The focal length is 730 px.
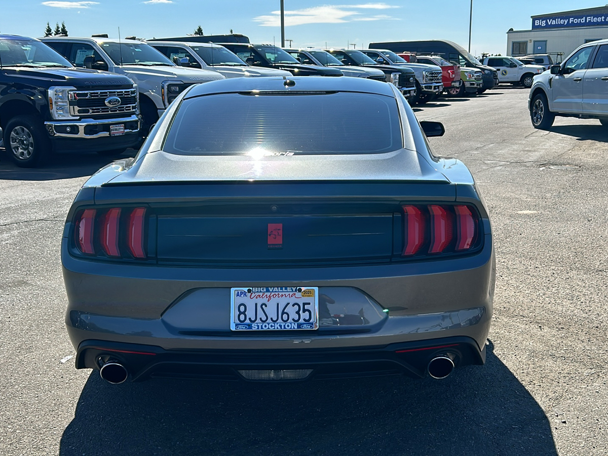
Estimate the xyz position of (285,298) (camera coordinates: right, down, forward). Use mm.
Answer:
(-74, 282, 2918)

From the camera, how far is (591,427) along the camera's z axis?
3186 mm

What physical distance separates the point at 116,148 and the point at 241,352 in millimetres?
9764

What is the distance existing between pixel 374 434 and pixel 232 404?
734mm

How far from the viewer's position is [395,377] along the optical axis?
3768mm

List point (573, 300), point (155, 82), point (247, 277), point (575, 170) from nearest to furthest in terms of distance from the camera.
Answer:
point (247, 277), point (573, 300), point (575, 170), point (155, 82)

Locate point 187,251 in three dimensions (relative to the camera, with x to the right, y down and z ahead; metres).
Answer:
(-0.48, 0.09, 2.99)

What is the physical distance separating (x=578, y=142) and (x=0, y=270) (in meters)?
11.6

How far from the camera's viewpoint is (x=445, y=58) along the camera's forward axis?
39.6m

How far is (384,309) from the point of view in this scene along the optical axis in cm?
294

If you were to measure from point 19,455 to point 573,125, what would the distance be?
16.8m

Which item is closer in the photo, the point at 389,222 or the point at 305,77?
the point at 389,222

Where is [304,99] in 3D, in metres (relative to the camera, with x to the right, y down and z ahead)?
(0.00, -0.75, 4.21)

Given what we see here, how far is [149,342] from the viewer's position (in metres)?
2.98

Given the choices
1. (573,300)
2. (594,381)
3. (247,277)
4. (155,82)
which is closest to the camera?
(247,277)

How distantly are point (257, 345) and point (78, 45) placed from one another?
516 inches

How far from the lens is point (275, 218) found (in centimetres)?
296

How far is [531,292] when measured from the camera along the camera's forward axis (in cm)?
505

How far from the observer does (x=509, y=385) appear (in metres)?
3.62

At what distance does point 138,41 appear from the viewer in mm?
15693

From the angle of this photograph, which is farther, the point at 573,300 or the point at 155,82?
the point at 155,82

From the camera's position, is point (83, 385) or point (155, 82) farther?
point (155, 82)

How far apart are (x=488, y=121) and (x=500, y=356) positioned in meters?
15.7
